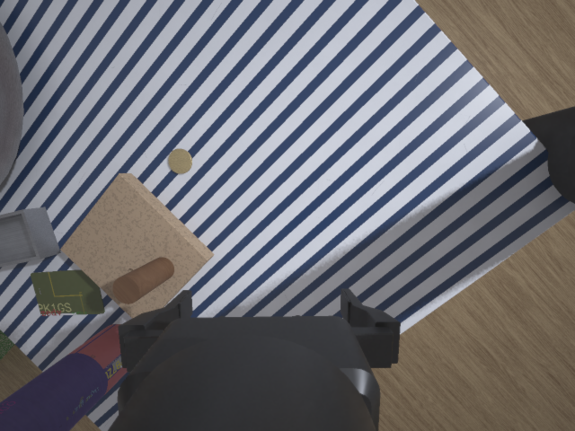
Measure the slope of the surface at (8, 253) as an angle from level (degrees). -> ~0 degrees
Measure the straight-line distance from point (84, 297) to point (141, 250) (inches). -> ~4.4 inches
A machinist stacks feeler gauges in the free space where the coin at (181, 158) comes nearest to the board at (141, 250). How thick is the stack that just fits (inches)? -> ~1.4 inches
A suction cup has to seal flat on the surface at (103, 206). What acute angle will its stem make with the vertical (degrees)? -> ~0 degrees
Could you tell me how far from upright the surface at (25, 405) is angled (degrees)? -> ~0 degrees
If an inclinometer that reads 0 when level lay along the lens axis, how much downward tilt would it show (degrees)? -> ~79 degrees
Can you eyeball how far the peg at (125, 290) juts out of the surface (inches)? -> ~1.9 inches
